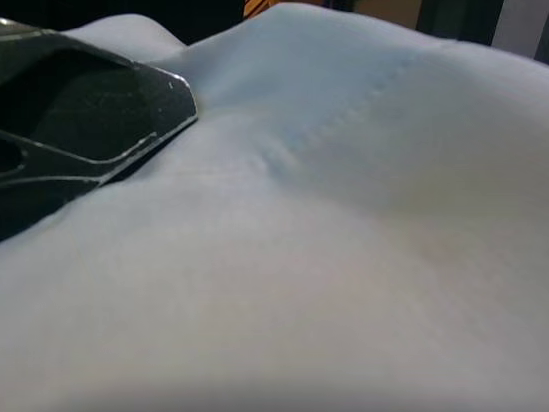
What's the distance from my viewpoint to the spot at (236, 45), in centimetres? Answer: ~8.6 cm
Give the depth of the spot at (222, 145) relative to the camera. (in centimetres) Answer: ~6.8 cm
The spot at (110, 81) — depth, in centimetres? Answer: ~6.0 cm
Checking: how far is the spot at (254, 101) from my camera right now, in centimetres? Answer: ~7.6 cm
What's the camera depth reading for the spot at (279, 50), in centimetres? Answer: ~8.1 cm
